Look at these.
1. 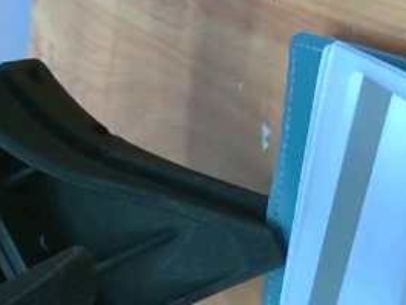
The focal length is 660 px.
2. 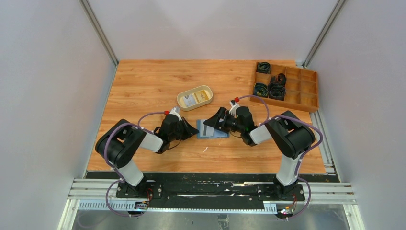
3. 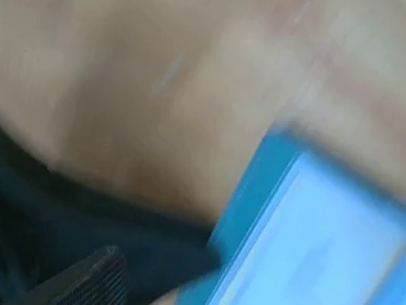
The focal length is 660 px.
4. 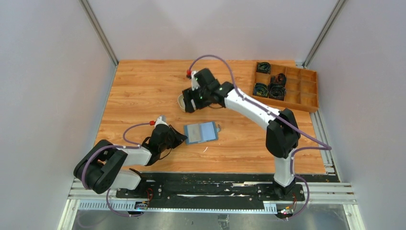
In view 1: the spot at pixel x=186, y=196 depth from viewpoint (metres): 0.217
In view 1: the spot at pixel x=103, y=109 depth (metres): 0.431
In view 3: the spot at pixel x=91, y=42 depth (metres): 0.322
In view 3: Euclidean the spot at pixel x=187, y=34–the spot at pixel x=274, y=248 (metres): 0.103
